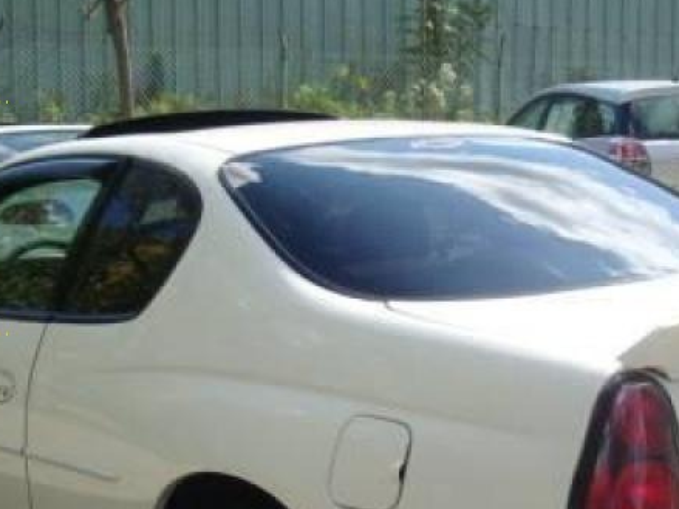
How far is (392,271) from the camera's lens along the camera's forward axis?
380 cm

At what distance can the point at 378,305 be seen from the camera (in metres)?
3.57

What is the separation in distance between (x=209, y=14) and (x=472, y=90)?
4.29m

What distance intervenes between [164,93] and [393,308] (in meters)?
21.1

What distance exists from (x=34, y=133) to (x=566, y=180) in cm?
935

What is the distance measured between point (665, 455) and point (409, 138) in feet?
5.41

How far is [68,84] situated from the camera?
24.3m

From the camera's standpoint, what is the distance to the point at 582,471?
3.01m

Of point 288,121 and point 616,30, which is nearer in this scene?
point 288,121

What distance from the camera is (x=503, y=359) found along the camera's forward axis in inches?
126

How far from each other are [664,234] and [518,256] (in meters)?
0.55

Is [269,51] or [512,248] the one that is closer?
[512,248]

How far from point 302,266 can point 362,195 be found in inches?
15.3

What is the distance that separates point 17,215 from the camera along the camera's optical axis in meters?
4.89

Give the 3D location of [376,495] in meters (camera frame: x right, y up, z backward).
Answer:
(0.07, -0.47, -3.27)

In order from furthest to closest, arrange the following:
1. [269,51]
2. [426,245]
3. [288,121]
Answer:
[269,51] > [288,121] > [426,245]

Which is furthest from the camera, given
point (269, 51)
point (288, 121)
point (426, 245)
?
point (269, 51)

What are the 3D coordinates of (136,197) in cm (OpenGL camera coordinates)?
(-51, 14, -435)

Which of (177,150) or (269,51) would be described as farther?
(269,51)

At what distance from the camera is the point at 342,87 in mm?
25352

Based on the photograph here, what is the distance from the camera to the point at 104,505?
13.2ft

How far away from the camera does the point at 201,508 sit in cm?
380

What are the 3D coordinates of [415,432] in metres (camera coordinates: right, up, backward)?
(0.15, -0.34, -3.25)
